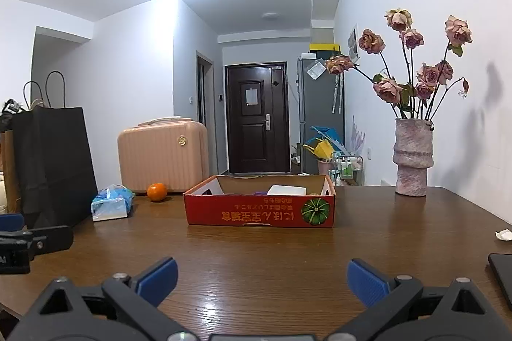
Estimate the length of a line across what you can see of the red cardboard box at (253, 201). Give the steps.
Physical size: about 31.9 cm
Opposite edges: (184, 201), (335, 201)
Apparent size = 335 - 184 = 151 px
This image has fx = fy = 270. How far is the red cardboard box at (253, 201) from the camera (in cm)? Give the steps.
Depth = focal length * physical size / apparent size = 270 * 31.9 / 151 = 57.0 cm
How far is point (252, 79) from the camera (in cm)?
475.1
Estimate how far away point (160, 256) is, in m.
0.447
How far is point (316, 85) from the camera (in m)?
3.061
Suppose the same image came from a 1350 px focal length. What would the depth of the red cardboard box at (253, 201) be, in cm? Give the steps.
Depth = focal length * physical size / apparent size = 1350 * 31.9 / 151 = 285.2 cm
